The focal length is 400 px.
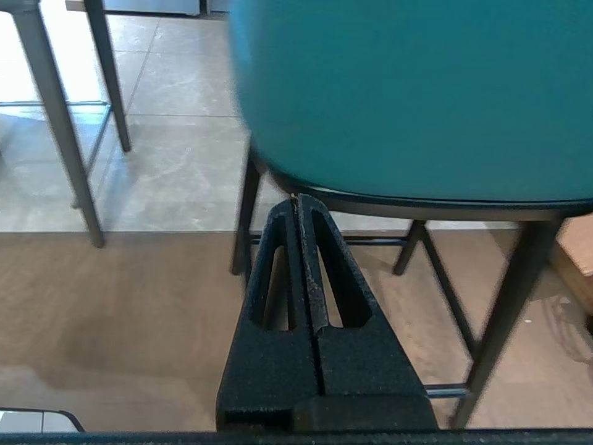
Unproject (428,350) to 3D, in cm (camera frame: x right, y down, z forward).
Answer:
(28.9, 27.9, 89.2)

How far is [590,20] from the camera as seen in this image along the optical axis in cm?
23.0

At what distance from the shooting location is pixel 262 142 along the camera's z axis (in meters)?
0.34

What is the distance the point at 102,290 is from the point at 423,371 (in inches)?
28.89

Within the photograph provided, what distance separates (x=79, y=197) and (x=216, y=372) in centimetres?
49.6

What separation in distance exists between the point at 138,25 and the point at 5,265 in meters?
1.74

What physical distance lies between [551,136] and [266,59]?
0.691 feet

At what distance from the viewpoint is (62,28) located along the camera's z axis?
2.03 metres

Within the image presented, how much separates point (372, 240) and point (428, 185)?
2.048ft

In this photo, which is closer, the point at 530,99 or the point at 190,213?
the point at 530,99

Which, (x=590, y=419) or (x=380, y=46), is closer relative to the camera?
(x=380, y=46)

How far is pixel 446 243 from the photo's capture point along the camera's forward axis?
1.14 meters

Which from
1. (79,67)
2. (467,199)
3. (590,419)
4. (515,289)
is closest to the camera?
(467,199)

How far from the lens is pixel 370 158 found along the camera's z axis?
0.999ft

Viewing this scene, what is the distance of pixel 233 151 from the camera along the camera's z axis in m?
1.36

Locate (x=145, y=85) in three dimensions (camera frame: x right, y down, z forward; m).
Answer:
(-0.642, -0.586, 1.651)

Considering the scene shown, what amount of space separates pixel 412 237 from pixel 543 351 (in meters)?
0.39

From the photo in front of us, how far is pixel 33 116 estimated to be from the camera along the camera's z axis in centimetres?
138.5

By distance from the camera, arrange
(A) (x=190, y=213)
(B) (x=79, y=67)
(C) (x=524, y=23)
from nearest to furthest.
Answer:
(C) (x=524, y=23) → (A) (x=190, y=213) → (B) (x=79, y=67)

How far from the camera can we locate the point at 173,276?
94.9cm

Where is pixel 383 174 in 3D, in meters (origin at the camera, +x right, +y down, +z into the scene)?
(0.068, -0.038, 0.316)

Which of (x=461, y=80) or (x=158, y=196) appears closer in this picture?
(x=461, y=80)

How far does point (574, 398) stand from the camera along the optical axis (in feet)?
2.83
